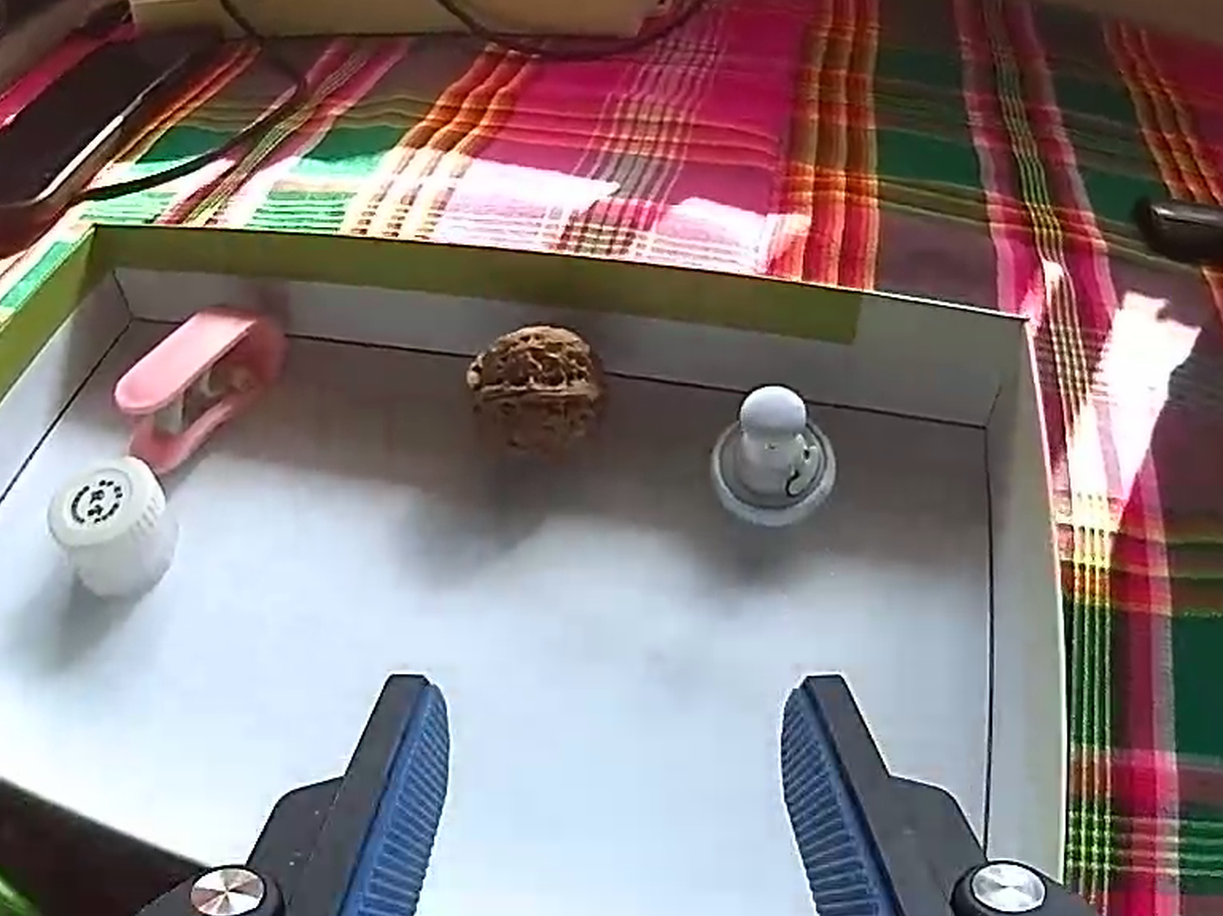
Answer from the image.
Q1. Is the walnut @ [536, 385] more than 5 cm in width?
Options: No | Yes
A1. No

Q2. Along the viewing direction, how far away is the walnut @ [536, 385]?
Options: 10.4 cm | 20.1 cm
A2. 20.1 cm

